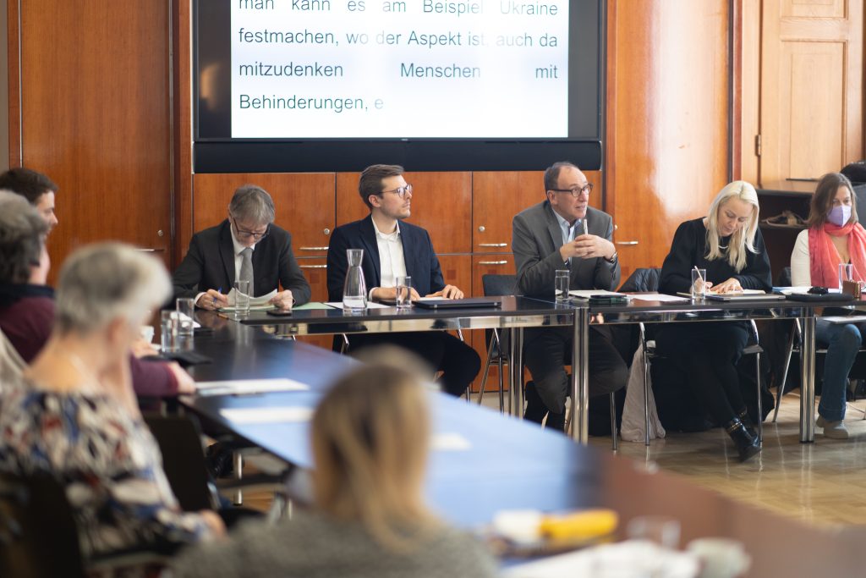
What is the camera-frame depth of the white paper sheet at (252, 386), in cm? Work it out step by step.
Opposite edges: (195, 389), (305, 384)
Real size across the view ≈ 30.2 cm
Size in the image = √((305 - 195)² + (389 - 384)²) = 110 px
Focal length ≈ 1970 px
Distance = focal length × real size / size in the image = 1970 × 30.2 / 110 = 540.9 cm
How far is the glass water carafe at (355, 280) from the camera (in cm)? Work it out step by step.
Opposite edges: (354, 248), (354, 311)
Real size across the view ≈ 27.4 cm
Size in the image = 311 - 248 = 63 px
Distance = focal length × real size / size in the image = 1970 × 27.4 / 63 = 856.8 cm
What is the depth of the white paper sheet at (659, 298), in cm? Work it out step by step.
Opposite edges: (629, 295), (690, 300)
Real size across the view ≈ 28.9 cm
Size in the image = √((690 - 629)² + (300 - 295)²) = 61 px
Distance = focal length × real size / size in the image = 1970 × 28.9 / 61 = 933.3 cm
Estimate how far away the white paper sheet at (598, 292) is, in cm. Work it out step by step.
Opposite edges: (569, 294), (625, 293)
Real size across the view ≈ 26.2 cm
Size in the image = √((625 - 569)² + (294 - 293)²) = 56 px
Distance = focal length × real size / size in the image = 1970 × 26.2 / 56 = 921.7 cm
